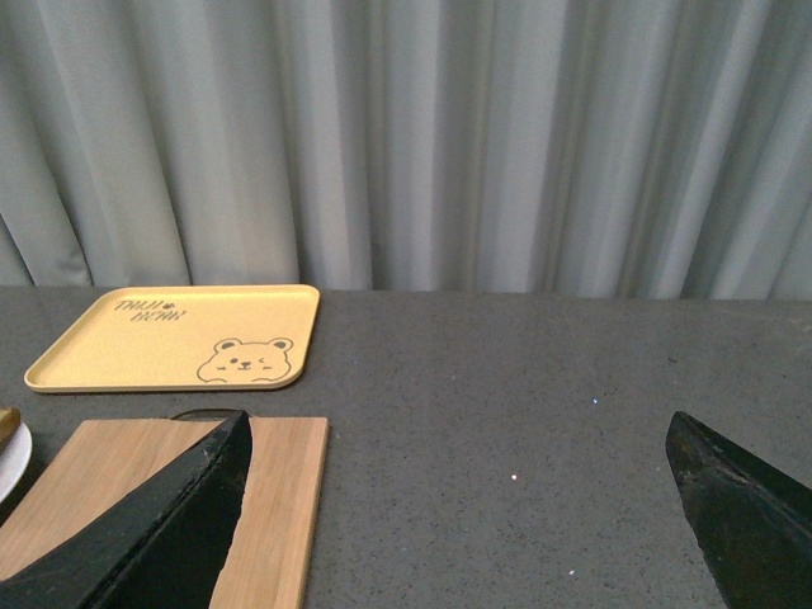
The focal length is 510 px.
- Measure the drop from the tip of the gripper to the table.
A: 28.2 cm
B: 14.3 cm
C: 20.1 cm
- A
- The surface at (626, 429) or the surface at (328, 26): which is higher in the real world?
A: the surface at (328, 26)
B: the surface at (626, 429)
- A
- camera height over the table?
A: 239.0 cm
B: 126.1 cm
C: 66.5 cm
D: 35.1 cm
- D
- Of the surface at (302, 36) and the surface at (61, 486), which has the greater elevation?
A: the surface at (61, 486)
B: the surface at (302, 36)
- B
